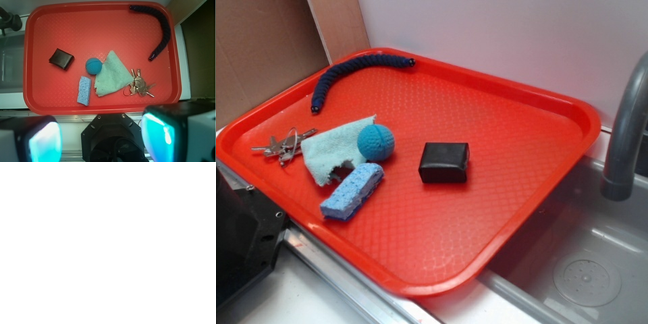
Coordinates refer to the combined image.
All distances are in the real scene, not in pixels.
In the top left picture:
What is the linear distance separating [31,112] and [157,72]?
0.349 metres

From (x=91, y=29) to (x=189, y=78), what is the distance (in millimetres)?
309

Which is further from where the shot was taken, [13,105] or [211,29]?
[13,105]

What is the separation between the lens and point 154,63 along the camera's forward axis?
298 millimetres

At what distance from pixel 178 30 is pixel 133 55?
167 millimetres

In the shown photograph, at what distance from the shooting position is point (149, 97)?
0.953 ft

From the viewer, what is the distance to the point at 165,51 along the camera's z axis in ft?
0.993

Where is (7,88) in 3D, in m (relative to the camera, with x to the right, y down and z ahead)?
(-0.258, 0.015, 0.284)

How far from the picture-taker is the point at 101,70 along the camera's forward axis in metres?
0.277

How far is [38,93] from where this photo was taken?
282 millimetres

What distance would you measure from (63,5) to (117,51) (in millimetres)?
194

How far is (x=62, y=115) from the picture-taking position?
28.0 centimetres

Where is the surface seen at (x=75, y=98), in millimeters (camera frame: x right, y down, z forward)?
(-69, 41, 285)

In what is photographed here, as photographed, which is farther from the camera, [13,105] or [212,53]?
[13,105]

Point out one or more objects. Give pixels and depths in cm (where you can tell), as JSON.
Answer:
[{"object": "light-blue sponge", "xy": [83, 90], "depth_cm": 26.9}, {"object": "pale green cloth", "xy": [113, 74], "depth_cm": 27.5}, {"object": "long dark-blue knitted rope", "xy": [166, 30]}, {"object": "black block", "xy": [61, 58], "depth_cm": 27.2}, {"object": "blue ball", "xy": [93, 65], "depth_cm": 25.3}, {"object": "red tray", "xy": [47, 34], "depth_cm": 29.4}]

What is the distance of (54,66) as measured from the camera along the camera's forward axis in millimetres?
288

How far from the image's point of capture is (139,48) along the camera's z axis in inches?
11.79
